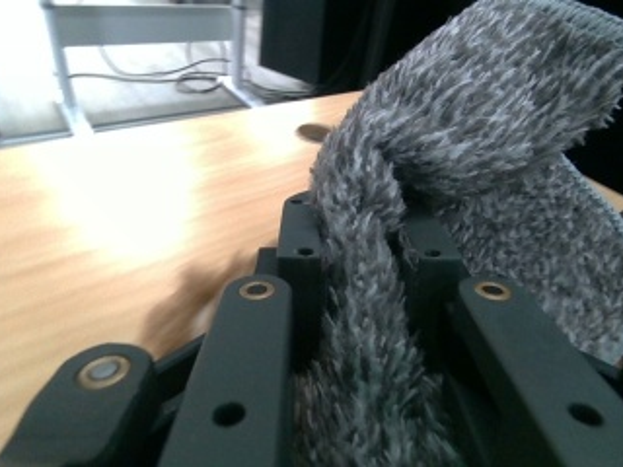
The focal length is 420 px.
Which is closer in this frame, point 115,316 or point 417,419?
point 417,419

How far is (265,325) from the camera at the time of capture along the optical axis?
0.066 meters

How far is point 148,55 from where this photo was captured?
7.104 feet

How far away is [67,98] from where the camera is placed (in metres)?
1.723

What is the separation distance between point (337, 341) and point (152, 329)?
0.662 ft

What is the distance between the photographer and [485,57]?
0.329 feet

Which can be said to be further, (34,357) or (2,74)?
(2,74)

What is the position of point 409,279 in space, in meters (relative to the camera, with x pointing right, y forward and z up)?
(0.020, 0.084, -0.009)

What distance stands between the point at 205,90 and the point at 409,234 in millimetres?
2132

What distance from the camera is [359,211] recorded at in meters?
0.091

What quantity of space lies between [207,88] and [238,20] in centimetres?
34.8

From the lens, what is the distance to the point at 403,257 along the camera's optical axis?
88 millimetres

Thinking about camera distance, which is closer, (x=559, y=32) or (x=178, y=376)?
(x=178, y=376)

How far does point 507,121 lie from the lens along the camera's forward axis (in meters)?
0.099

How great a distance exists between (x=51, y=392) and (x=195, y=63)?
2438mm

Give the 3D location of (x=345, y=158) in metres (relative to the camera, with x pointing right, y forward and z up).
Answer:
(0.008, 0.095, 0.017)

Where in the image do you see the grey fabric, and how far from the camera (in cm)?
(499, 137), 9.9 cm

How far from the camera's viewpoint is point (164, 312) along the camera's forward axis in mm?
264
